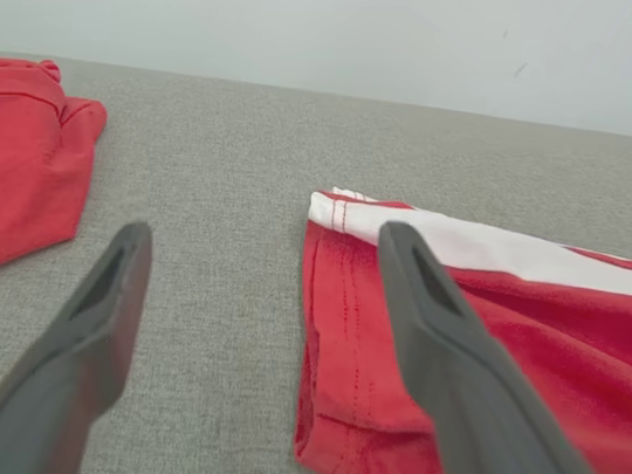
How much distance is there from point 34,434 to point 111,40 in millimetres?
580

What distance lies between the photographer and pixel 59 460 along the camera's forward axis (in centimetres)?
6.8

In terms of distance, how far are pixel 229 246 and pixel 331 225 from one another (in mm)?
48

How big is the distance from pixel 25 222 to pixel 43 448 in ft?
0.617

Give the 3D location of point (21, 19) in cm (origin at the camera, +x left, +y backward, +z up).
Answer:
(30.2, -54.3, 22.3)

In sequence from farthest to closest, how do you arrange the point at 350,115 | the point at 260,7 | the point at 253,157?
the point at 260,7, the point at 350,115, the point at 253,157

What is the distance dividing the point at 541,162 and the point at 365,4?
270 millimetres

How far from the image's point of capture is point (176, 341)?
8.61 inches

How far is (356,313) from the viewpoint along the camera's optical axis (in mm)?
232

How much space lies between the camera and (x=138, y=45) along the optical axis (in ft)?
1.878

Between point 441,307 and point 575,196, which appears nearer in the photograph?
point 441,307

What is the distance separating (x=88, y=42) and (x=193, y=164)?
346 mm

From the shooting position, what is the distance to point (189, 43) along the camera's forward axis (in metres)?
0.578

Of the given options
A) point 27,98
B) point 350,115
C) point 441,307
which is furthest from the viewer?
point 350,115

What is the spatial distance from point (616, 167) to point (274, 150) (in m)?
0.255

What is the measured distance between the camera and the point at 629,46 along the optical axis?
634 mm

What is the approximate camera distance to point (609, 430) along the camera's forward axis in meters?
0.226

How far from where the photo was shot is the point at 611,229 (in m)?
0.346

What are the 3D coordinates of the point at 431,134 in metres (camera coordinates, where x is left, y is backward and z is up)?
(-0.081, -0.409, 0.073)

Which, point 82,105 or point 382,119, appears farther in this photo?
point 382,119

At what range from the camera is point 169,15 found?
55.8cm

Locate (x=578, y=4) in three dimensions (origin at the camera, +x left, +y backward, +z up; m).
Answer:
(-0.273, -0.600, 0.243)

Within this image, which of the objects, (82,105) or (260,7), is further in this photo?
(260,7)
